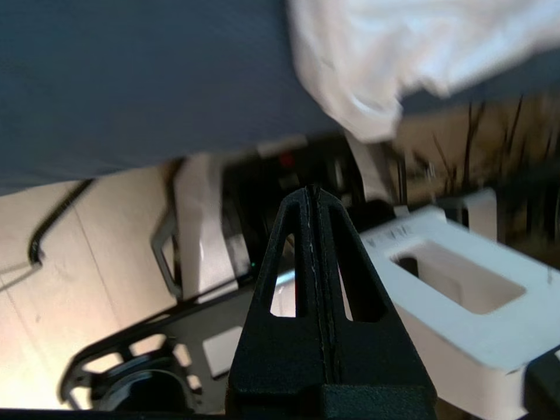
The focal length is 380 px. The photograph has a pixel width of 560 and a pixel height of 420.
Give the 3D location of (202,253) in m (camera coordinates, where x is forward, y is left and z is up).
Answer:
(0.698, 0.144, -0.080)

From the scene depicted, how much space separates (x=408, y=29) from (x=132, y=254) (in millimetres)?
808

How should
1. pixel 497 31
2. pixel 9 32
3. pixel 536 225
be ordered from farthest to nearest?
pixel 536 225, pixel 497 31, pixel 9 32

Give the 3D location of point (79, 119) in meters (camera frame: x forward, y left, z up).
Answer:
(0.318, 0.170, 0.076)

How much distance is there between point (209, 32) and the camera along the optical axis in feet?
1.097

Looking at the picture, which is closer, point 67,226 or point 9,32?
point 9,32

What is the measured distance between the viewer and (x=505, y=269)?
37.8cm

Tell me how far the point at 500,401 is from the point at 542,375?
37mm

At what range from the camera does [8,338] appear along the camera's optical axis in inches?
35.08

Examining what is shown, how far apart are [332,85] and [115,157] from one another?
0.717 feet

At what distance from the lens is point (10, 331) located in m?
0.889

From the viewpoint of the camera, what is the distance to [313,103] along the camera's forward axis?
405mm

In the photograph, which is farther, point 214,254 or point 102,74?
point 214,254

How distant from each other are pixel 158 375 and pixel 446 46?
467mm

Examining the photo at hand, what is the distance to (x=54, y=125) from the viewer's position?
31.3cm

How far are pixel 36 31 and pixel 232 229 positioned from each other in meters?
0.491

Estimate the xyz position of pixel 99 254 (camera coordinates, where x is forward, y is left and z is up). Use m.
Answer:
(0.910, 0.437, -0.107)

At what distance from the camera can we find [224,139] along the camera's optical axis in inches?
15.60

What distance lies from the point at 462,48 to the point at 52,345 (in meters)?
1.061

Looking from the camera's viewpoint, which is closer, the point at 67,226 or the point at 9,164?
the point at 9,164

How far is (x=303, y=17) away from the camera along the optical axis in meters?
0.337

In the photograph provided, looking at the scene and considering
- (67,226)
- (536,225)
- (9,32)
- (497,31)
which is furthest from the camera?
(67,226)

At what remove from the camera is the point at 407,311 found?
35.0cm
